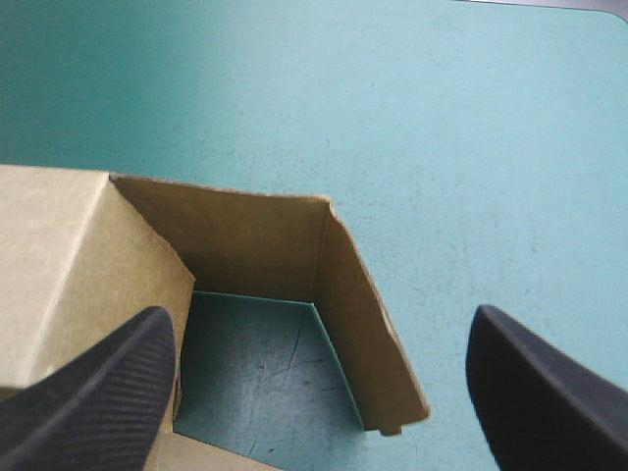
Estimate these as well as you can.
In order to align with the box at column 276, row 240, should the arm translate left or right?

left

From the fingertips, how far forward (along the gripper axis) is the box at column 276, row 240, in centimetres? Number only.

16.3

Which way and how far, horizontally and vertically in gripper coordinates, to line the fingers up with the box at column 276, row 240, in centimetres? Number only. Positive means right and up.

-2.4, -4.6

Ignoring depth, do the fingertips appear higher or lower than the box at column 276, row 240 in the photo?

lower

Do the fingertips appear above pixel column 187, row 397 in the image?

yes

